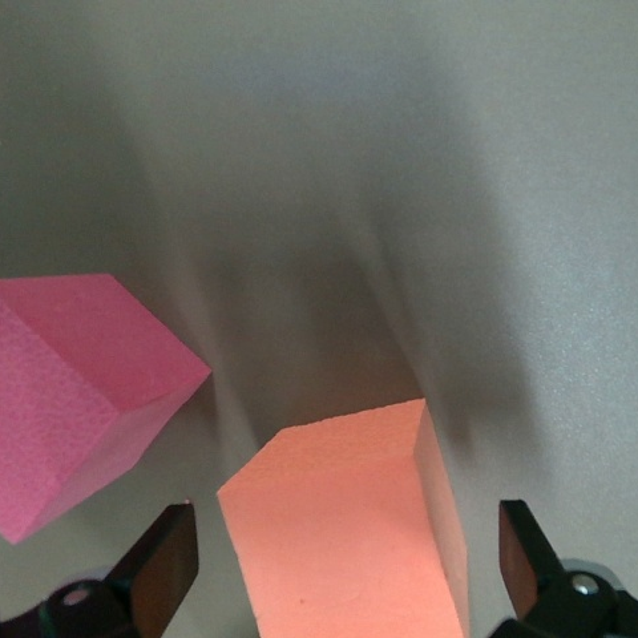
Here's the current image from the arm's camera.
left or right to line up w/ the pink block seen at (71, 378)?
Left.
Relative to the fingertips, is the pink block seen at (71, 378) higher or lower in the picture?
Higher.
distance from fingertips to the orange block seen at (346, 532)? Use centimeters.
3 cm.
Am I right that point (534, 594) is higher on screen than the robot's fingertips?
No.
